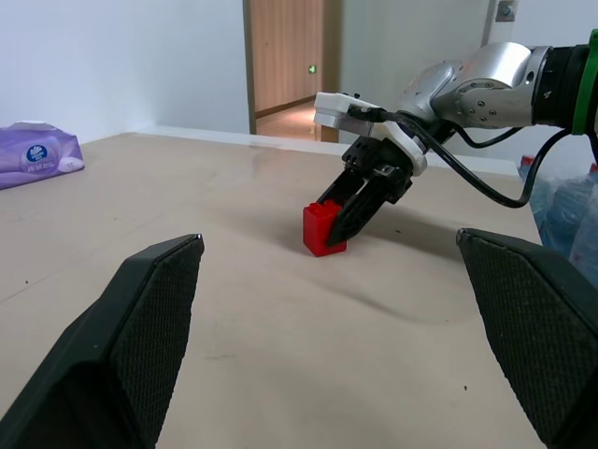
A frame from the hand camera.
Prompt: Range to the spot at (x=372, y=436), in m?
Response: 0.172 metres

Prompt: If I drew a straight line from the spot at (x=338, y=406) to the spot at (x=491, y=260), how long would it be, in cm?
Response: 13.5 centimetres

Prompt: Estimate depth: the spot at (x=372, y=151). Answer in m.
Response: 0.309 metres

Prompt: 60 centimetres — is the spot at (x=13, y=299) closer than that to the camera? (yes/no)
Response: yes

